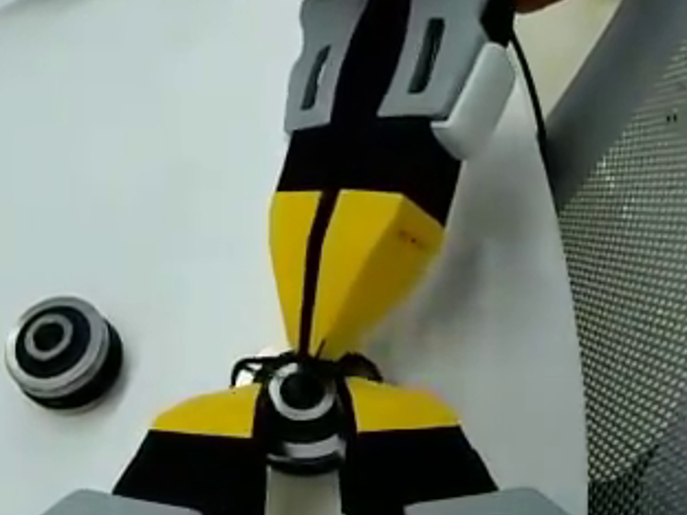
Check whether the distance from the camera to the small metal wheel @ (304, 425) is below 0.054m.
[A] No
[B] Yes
A
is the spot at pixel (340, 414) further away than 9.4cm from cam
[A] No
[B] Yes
B
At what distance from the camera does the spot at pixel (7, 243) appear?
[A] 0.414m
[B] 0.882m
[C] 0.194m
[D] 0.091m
C
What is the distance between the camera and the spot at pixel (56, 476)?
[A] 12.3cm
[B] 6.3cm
A
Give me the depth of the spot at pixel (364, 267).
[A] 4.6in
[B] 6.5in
A
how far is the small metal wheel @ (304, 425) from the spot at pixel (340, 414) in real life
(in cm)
1.1cm.
